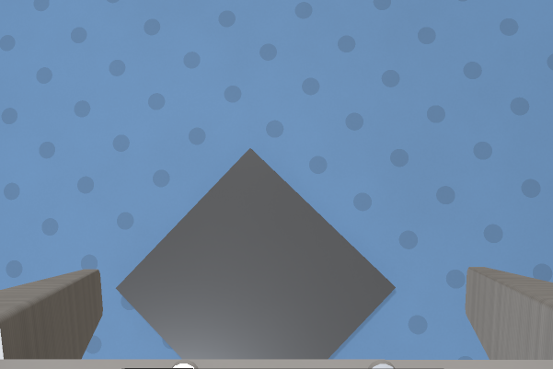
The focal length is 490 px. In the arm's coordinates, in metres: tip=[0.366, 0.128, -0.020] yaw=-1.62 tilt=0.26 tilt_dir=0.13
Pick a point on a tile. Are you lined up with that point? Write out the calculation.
Tile: at (254, 275)
Spot straight below the gripper: (288, 260)
Error right in the picture ≈ -0.015 m
Error up in the picture ≈ -0.006 m
Picture right, in the arm's axes = (cos(yaw), sin(yaw)) = (cos(-1.62), sin(-1.62)) = (-0.049, -0.999)
Picture up, in the arm's axes = (-sin(yaw), cos(yaw)) = (0.999, -0.049)
Move = error right × picture right + error up × picture up = -0.015 × (-0.049, -0.999) + (-0.006) × (0.999, -0.049) = (-0.005, 0.015) m
Target = tip + move = (0.366, 0.128) + (-0.005, 0.015) = (0.361, 0.143) m
Distance to move = √((-0.005)² + 0.015²) = 0.016 m
Lined up (within 0.02 m)? 0.016 < 0.02, so yes
